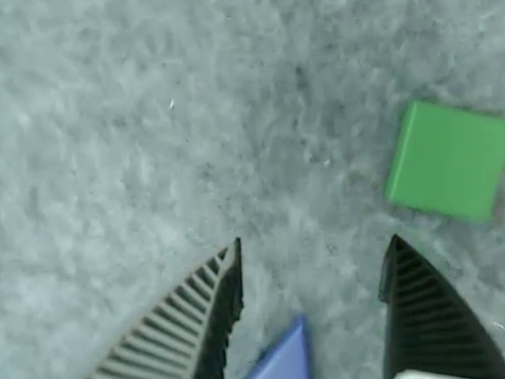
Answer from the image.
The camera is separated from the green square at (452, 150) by 15.1 centimeters.
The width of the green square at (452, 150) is 3.6 centimeters.
